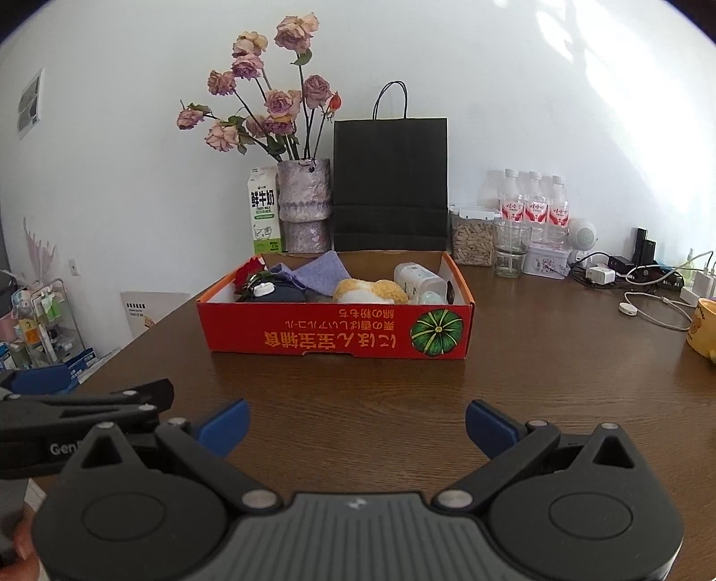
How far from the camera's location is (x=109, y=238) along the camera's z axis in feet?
3.422

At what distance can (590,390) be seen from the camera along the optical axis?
0.306m

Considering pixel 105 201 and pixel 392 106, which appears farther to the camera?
pixel 105 201

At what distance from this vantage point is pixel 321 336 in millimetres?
378

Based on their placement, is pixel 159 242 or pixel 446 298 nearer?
pixel 446 298

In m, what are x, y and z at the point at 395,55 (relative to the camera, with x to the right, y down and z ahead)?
(0.090, -0.657, 0.616)

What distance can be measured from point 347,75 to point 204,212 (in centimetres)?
58.6

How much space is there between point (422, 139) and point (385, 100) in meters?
0.175

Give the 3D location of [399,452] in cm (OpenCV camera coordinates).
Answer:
(3.4, 10.8, 26.0)

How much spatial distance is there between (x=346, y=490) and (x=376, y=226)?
1.974 ft

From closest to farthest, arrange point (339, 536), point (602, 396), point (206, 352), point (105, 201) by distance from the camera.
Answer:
1. point (339, 536)
2. point (602, 396)
3. point (206, 352)
4. point (105, 201)

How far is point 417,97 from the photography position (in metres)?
0.660

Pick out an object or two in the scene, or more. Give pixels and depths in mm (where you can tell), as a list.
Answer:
- box (336, 333): 374 mm
- counter (358, 385): 345 mm
- seed jar (472, 237): 685 mm
- glass (513, 250)

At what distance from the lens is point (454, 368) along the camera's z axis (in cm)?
36.7

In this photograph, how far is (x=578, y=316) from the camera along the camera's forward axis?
18.63 inches

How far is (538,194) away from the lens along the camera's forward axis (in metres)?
0.670

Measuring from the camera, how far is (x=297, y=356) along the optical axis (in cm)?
39.9

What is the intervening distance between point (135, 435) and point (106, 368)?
1.375 ft
